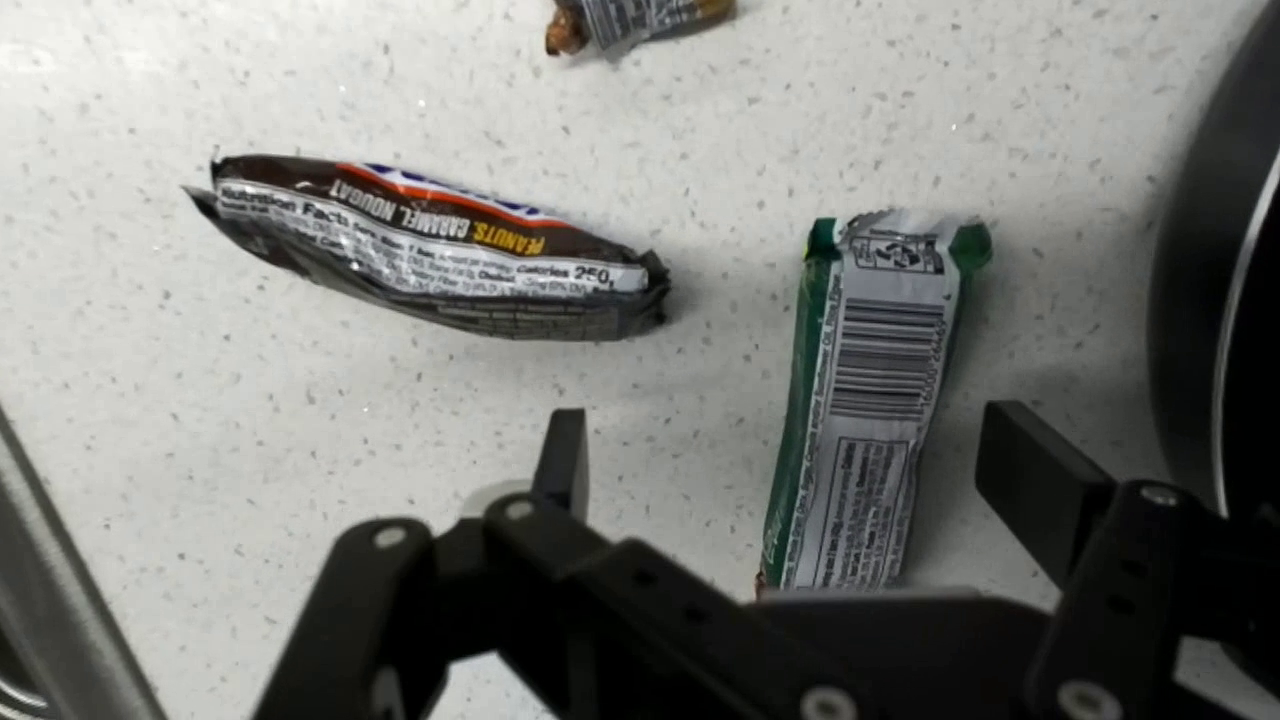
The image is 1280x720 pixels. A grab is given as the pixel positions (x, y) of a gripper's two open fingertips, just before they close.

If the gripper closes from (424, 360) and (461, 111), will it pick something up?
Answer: Yes

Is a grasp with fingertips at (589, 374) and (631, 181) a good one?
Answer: No

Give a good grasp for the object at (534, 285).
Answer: [[431, 337], [456, 140]]

